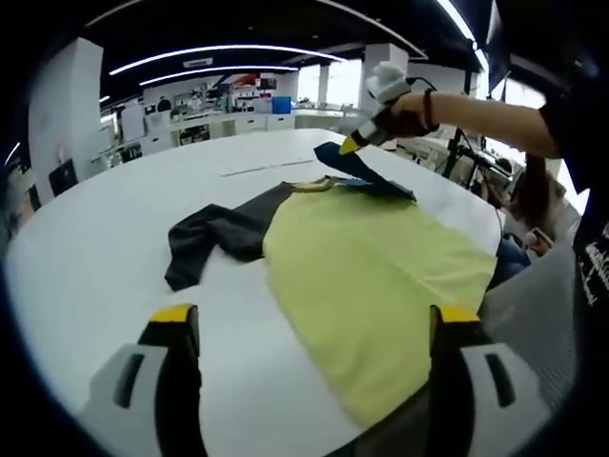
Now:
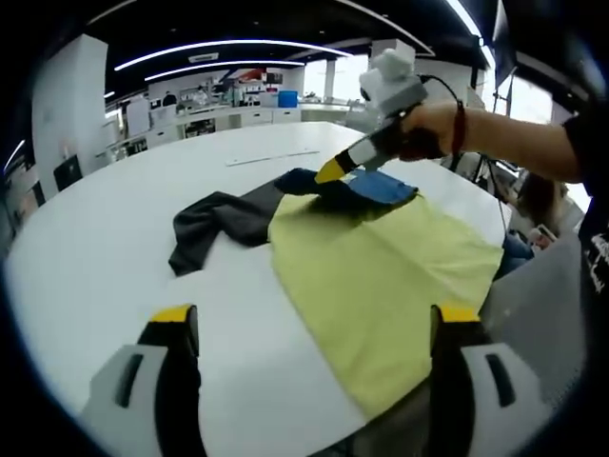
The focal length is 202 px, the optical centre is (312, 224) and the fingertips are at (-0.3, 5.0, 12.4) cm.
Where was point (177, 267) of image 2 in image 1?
[173, 282]
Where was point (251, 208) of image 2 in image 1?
[246, 221]
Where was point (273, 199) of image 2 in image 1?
[268, 210]
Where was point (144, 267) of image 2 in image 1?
[140, 281]
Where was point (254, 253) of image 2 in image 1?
[249, 268]
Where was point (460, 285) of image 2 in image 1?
[453, 295]
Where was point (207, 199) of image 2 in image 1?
[202, 212]
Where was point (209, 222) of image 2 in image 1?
[204, 236]
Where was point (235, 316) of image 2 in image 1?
[232, 331]
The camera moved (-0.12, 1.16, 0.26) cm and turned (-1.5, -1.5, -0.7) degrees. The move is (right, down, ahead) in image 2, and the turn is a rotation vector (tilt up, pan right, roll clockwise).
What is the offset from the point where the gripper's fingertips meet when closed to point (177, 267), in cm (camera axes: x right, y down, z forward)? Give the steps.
Same point in image 1: (173, 282)
Lens distortion: too large to triangulate
Depth by eye: about 20.7 cm
Right of the camera: about -16.9 cm
Down from the camera: about 5.3 cm
Offset = (right, down, depth) - fingertips = (-16.9, 5.3, 20.7) - (-0.3, 5.0, 12.4) = (-16.6, 0.3, 8.3) cm
Would the fingertips close on that exact spot? no
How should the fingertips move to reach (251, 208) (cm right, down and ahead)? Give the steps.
Same point in image 1: (246, 221)
Lens distortion: small
Without the rotation = (246, 221) rotated by (1.5, 1.5, 0.7) degrees = (252, 215)
Parallax in y = 215 - 208 = 7 px, too small to triangulate
Depth by eye: about 31.4 cm
Right of the camera: about -9.8 cm
Down from the camera: about -2.7 cm
Offset = (right, down, depth) - fingertips = (-9.8, -2.7, 31.4) - (-0.3, 5.0, 12.4) = (-9.5, -7.7, 19.0) cm
Would the fingertips close on that exact spot? no
